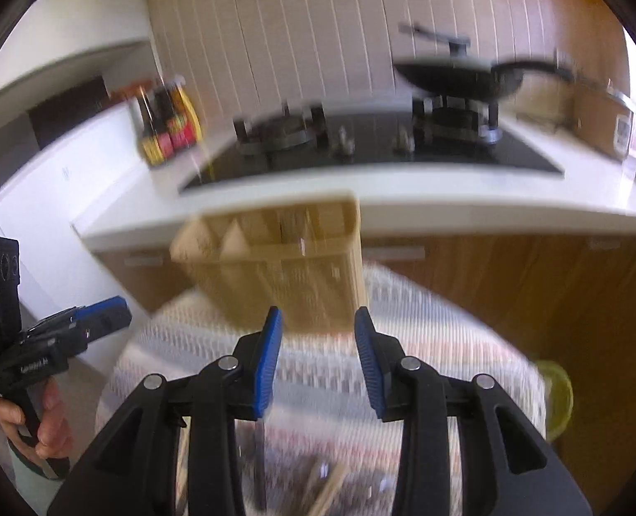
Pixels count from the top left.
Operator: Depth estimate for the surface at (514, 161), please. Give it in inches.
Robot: ~12.7in
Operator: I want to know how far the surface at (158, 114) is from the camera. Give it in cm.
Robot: ~60.5cm
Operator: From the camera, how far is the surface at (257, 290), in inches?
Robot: ~9.5in
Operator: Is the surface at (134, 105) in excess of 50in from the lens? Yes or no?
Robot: no
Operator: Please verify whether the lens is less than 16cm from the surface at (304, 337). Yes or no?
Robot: no
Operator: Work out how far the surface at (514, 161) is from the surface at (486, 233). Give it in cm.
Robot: ~16.5cm
